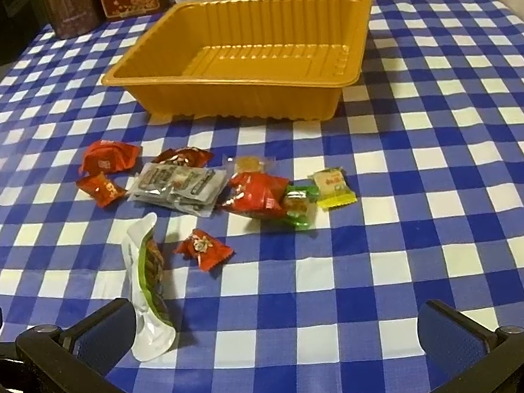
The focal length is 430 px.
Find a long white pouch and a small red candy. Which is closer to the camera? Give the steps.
Long white pouch: at (147, 291), depth: about 28.7 cm
Small red candy: at (203, 249), depth: about 32.3 cm
Depths: 28.7 < 32.3
Answer: long white pouch
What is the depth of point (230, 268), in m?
0.33
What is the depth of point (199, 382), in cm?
26.6
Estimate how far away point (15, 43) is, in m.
0.90
